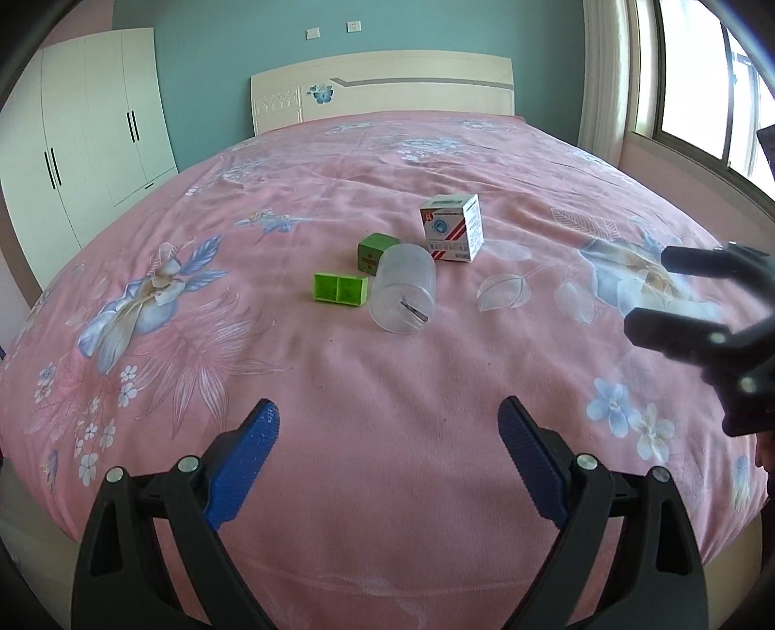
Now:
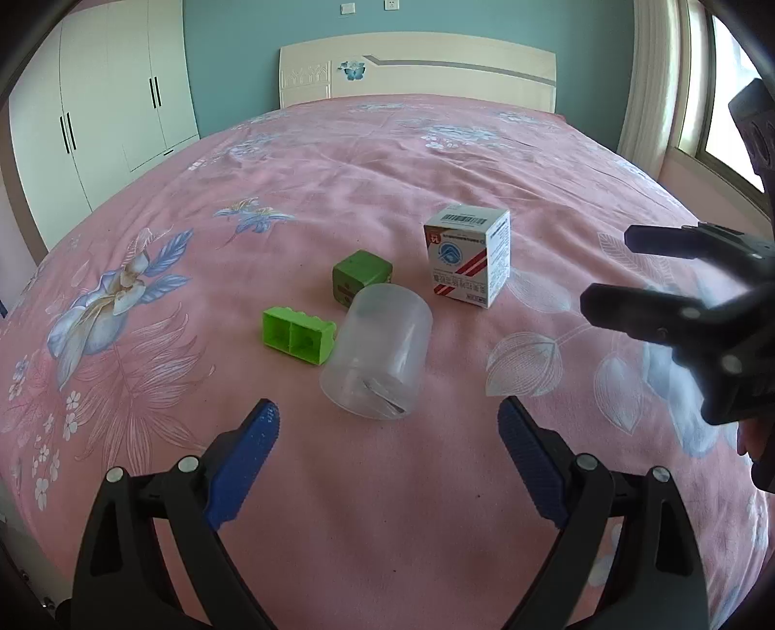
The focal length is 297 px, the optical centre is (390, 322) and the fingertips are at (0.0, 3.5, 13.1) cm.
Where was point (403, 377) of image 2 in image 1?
[426, 293]
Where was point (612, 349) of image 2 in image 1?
[565, 277]
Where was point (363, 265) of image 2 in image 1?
[380, 240]
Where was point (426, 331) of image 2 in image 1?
[433, 275]
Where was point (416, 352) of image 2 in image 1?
[431, 284]
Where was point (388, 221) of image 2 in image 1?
[386, 216]
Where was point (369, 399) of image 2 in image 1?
[404, 315]
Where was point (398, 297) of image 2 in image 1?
[415, 250]
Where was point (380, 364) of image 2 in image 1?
[411, 285]
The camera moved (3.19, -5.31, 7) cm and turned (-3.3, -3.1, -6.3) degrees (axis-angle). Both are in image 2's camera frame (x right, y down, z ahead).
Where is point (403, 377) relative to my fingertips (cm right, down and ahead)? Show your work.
Match in image 1: (426, 293)
Lens distortion: small
Corrected for the turn = (426, 293) rotated by (3.3, 3.1, 6.3) degrees = (447, 280)
Shift in y = 280 − 377 = -97 px
Pixels from centre = 280 − 322 = -42 px
Depth = (focal length × move down − pixels from centre × move ahead) ÷ shift = (297 × (-5.31) − (-42) × 7) ÷ (-97) = (-1577.07 − (-294)) ÷ (-97) = -1283.07 ÷ (-97) = 13.2 cm
Right of the camera = (x − centre x) × depth ÷ focal length = (403 − 390) × 13.2 ÷ 297 = 0.6 cm
Down from the camera = (y − centre y) × depth ÷ focal length = (377 − 322) × 13.2 ÷ 297 = 2.4 cm
Offset = (right, down, depth) − fingertips = (0.6, 2.4, 13.2) − (0.0, 3.5, 13.1) = (0.6, -1.1, 0.1) cm
Between the fingers? yes
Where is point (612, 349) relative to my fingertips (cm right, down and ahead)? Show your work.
Match in image 1: (565, 277)
Lens distortion: too large to triangulate
Depth ≈ 15.7 cm
Right of the camera ≈ 14.8 cm
Down from the camera ≈ 1.8 cm
Offset = (right, down, depth) − fingertips = (14.8, 1.8, 15.7) − (0.0, 3.5, 13.1) = (14.8, -1.7, 2.6) cm
Between the fingers? no
